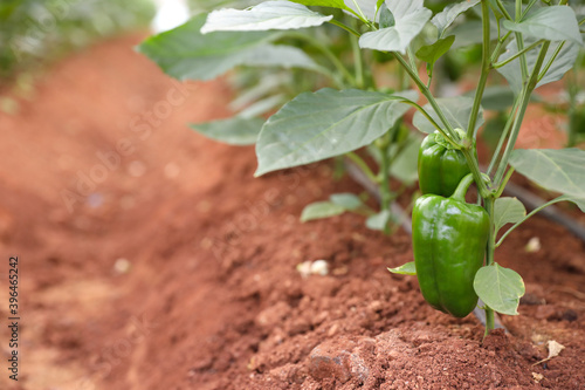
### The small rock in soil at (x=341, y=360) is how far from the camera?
Roughly 61.4 centimeters.

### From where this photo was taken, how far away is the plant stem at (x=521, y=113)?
Roughly 57.2 centimeters.

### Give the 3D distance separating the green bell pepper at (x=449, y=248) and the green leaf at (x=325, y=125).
Roughly 13.3 centimeters.

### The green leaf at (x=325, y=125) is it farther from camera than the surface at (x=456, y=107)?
No.

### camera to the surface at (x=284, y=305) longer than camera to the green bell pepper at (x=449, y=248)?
Yes.

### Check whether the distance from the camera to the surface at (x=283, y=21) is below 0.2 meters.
No.

